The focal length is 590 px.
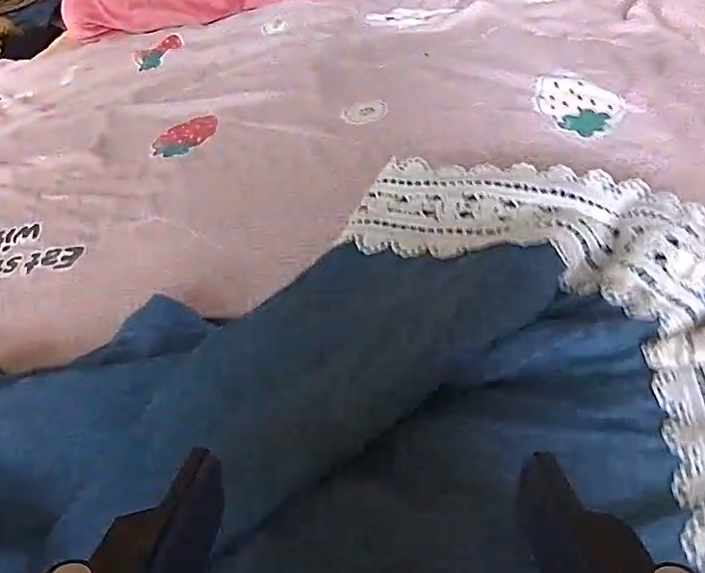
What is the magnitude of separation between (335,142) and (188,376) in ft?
0.740

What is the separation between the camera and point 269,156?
403mm

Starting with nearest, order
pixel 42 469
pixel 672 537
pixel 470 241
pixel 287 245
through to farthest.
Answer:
pixel 672 537
pixel 42 469
pixel 470 241
pixel 287 245

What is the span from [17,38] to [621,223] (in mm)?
2096

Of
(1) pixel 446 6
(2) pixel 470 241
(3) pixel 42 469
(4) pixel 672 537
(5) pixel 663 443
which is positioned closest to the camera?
(4) pixel 672 537

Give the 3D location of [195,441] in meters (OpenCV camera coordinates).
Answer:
(-0.057, 0.056, 0.205)

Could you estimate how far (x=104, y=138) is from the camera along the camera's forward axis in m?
0.503

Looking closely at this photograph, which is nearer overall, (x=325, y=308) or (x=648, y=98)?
(x=325, y=308)

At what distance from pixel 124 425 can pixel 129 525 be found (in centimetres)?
13.7

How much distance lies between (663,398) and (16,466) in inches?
9.85

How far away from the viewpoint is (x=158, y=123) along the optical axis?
19.48 inches

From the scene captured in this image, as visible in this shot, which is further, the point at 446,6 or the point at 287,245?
the point at 446,6

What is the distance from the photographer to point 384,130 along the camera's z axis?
0.391 meters

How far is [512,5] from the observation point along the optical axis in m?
0.509

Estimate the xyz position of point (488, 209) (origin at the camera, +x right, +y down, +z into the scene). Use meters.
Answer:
(0.066, -0.038, 0.281)

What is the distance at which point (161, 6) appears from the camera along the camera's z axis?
2.619ft

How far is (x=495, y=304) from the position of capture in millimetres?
222

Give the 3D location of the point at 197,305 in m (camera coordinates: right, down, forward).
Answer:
(-0.081, 0.010, 0.304)

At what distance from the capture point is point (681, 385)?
18.7 centimetres

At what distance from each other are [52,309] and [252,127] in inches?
8.14

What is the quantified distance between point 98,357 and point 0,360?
99 millimetres

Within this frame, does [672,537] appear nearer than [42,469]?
Yes

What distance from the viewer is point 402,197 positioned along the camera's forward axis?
0.307m
